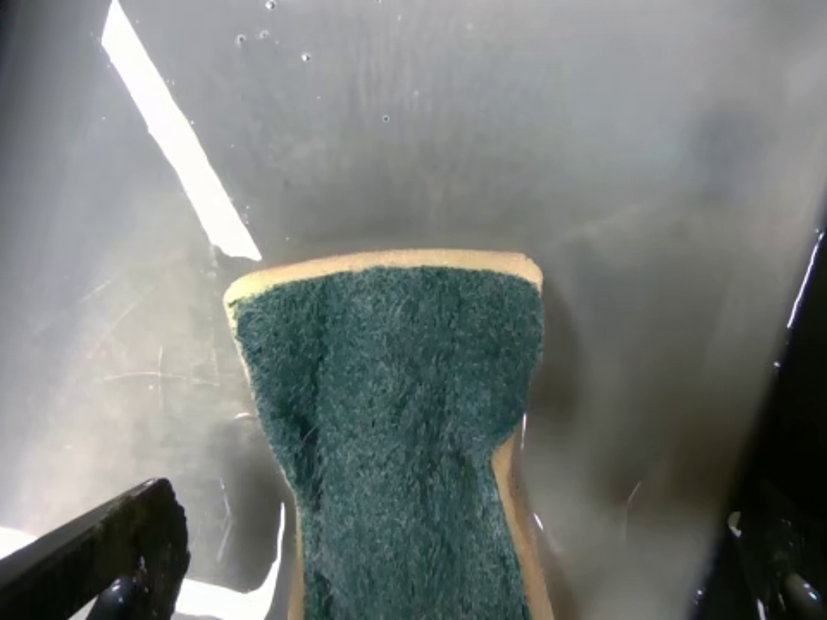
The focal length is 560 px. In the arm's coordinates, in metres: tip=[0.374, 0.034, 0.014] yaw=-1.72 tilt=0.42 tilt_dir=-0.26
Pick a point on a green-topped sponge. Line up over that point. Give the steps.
Green-topped sponge: at (385, 433)
Where the gripper would land: (457, 508)
Offset right in the picture: about -0.012 m
Offset up in the picture: about 0.013 m
Picture right, in the arm's axes = (cos(yaw), sin(yaw)) = (cos(-1.72), sin(-1.72)) = (-0.149, -0.989)
Picture up, in the arm's axes = (-sin(yaw), cos(yaw)) = (0.989, -0.149)
Move = offset right * picture right + offset up * picture up = -0.012 * (-0.149, -0.989) + 0.013 * (0.989, -0.149) = (0.015, 0.010) m
Goal = tip + move = (0.374, 0.034) + (0.015, 0.010) = (0.389, 0.044) m
Distance to move = sqrt(0.015^2 + 0.010^2) = 0.018 m
Lined up already (within 0.02 m)? 0.018 < 0.02, so yes
